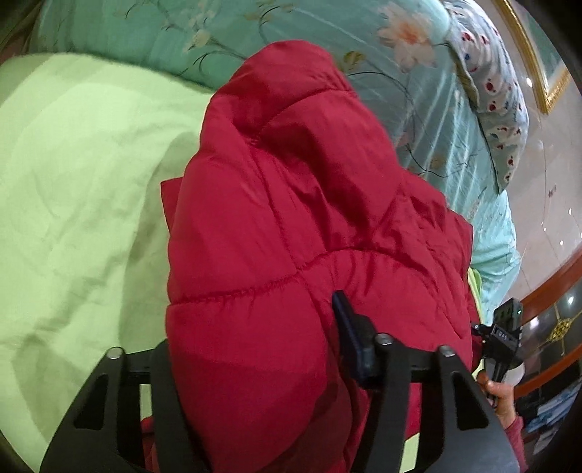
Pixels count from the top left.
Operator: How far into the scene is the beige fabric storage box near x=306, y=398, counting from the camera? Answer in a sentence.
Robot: I can't tell, because I don't see any beige fabric storage box.
Operator: Please determine whether the teal floral quilt near x=418, y=95 is closer to the camera than the point at x=162, y=236.
Robot: no
